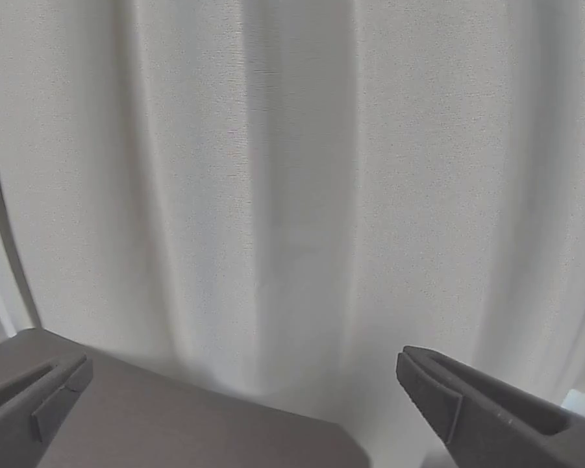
| camera range to the spot at column 315, row 290 (centimetres) | 32 |
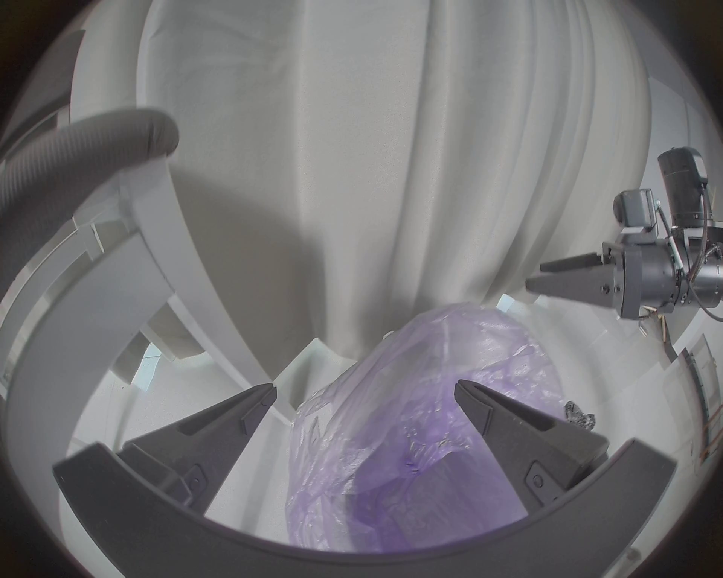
| camera range to the spot at column 322, row 273 (centimetres) | 30 |
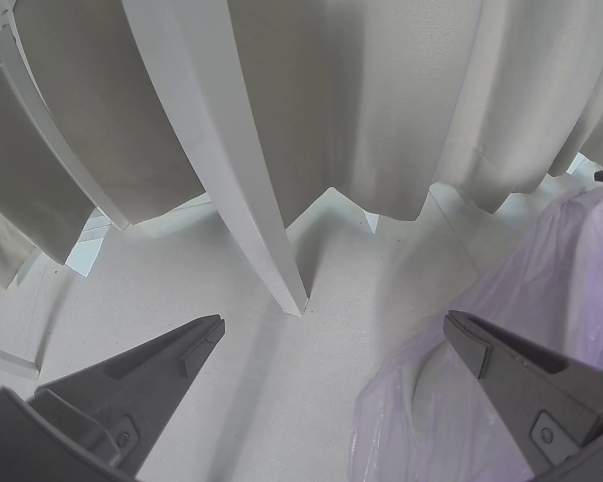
| camera range to the spot at column 385, row 101 (centimetres) | 20 |
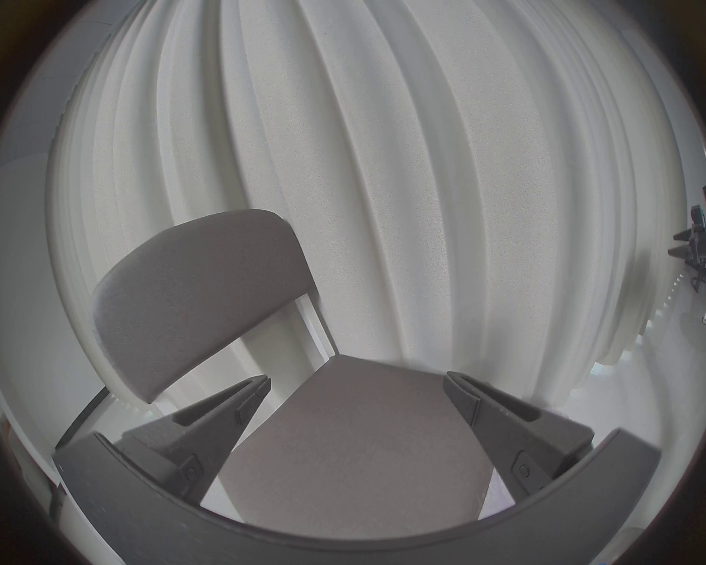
| camera range to the spot at column 470, row 201 (centimetres) | 27 |
